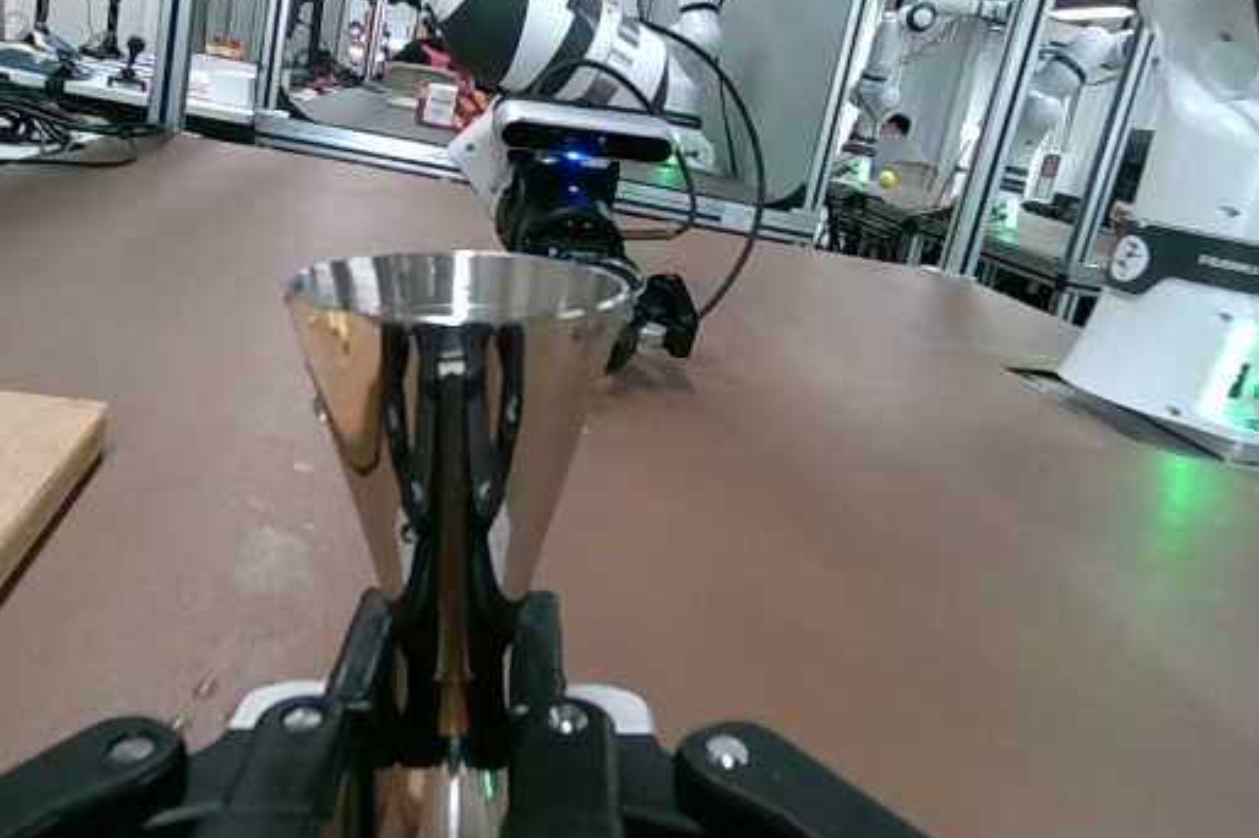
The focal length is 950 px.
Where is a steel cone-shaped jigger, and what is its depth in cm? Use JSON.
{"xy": [456, 363], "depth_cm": 10.9}
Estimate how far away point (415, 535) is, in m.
0.120
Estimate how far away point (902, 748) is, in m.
0.281
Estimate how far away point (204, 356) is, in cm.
49.1
